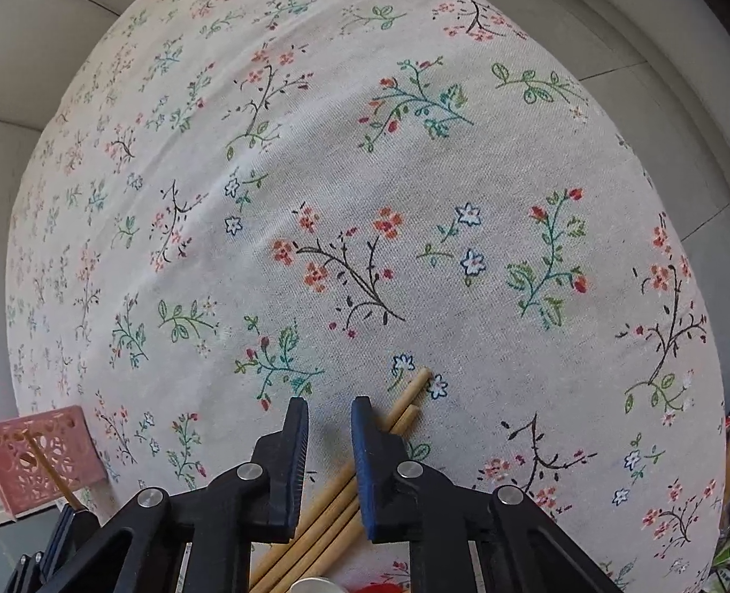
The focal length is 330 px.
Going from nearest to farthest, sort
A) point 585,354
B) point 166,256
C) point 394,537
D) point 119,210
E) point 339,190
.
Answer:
point 394,537, point 585,354, point 339,190, point 166,256, point 119,210

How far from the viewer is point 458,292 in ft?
0.381

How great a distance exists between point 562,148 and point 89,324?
309 millimetres

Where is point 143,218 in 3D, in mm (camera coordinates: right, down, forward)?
(-137, -53, 168)

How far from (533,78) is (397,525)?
6.61 inches

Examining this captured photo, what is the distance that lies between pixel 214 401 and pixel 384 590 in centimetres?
13.5

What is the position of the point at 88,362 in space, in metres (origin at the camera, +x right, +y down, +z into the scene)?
(-0.211, 0.047, 0.181)

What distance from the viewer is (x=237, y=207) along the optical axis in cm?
14.3

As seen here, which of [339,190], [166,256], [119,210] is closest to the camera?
[339,190]

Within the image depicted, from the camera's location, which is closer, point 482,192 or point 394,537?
point 394,537

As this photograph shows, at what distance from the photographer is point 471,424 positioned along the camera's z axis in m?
0.113

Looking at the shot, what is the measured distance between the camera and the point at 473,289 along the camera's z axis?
115mm

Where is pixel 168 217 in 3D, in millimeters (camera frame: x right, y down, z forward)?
(-111, -47, 159)

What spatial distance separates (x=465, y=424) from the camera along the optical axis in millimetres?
114

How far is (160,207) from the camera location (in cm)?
16.3

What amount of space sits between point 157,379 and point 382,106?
0.183 metres

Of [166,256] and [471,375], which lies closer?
[471,375]

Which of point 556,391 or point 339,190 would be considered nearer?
point 556,391

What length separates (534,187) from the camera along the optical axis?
10.8cm

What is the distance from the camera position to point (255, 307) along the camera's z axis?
13.9cm

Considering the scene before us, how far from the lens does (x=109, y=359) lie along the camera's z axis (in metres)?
0.171

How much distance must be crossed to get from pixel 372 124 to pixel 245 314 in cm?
10.0

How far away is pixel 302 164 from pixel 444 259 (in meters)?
0.072
